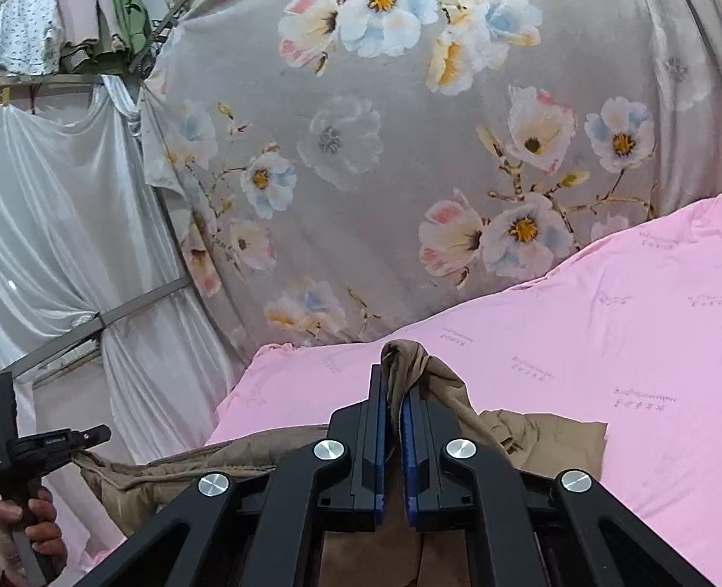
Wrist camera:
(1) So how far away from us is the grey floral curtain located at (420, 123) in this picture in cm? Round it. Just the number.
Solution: 71
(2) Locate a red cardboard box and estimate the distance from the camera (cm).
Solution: not visible
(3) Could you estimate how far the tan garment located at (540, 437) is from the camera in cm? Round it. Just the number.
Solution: 36
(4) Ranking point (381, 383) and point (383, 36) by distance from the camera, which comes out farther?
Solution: point (383, 36)
